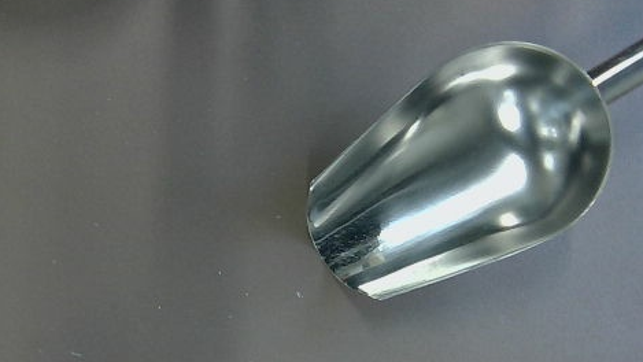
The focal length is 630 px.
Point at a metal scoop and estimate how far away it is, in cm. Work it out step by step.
Position in the image: (459, 170)
Edge pixels: (473, 51), (554, 234)
Size in the image = √((554 - 473)² + (234 - 51)²) = 200 px
Real size ≈ 9.5 cm
Distance = focal length · real size / size in the image = 630 · 9.5 / 200 = 29.9 cm
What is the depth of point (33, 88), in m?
0.35
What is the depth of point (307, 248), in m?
0.34
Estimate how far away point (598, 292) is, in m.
0.33
